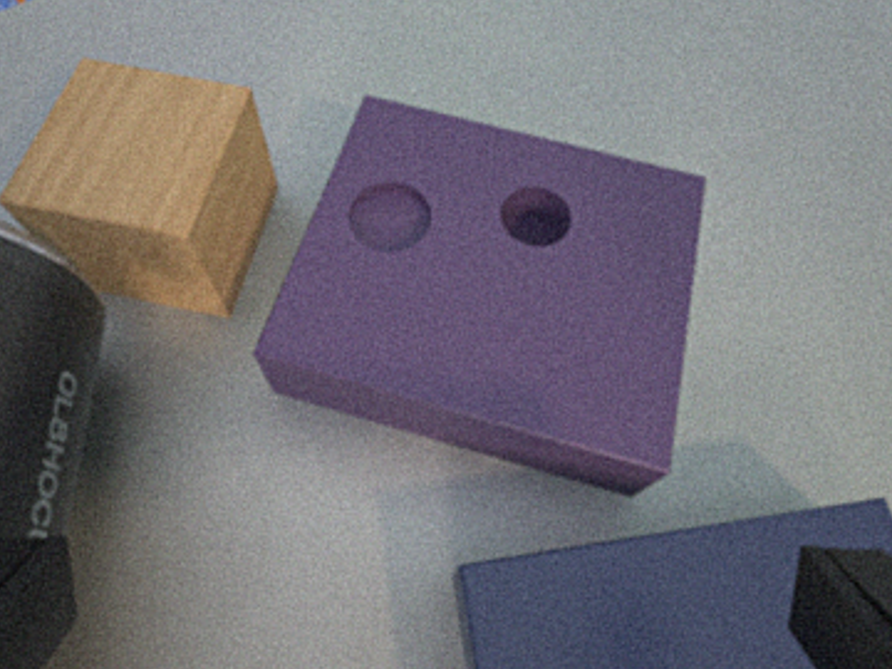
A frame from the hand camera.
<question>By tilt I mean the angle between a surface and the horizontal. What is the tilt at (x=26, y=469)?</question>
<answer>77°.</answer>
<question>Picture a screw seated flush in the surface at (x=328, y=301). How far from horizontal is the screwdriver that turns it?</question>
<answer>90°.</answer>
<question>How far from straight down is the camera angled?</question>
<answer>23°.</answer>
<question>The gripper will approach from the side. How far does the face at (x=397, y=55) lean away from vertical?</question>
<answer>90°.</answer>
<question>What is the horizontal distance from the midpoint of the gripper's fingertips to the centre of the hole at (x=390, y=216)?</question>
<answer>74 mm.</answer>
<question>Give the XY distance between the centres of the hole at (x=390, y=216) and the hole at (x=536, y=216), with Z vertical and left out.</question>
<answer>31 mm.</answer>
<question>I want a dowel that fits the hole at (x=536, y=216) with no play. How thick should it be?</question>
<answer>15 mm.</answer>
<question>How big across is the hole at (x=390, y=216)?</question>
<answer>18 mm.</answer>
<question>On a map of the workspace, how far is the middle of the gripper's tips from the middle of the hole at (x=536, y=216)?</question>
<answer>78 mm.</answer>
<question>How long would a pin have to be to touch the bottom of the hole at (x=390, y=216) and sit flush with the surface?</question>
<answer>4 mm.</answer>
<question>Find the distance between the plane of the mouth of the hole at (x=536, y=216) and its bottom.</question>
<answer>12 mm.</answer>
